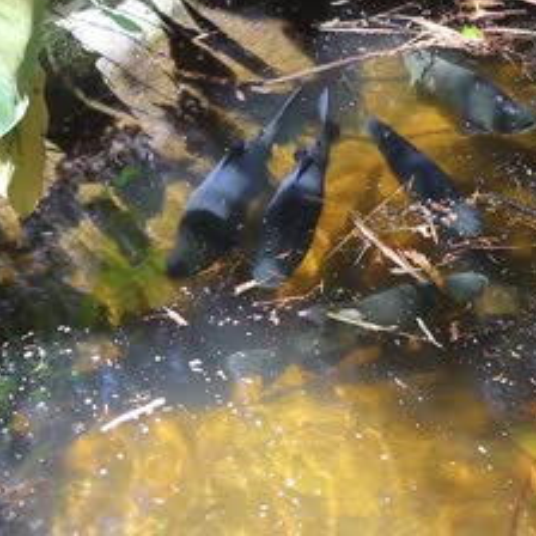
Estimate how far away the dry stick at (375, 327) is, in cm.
317.0
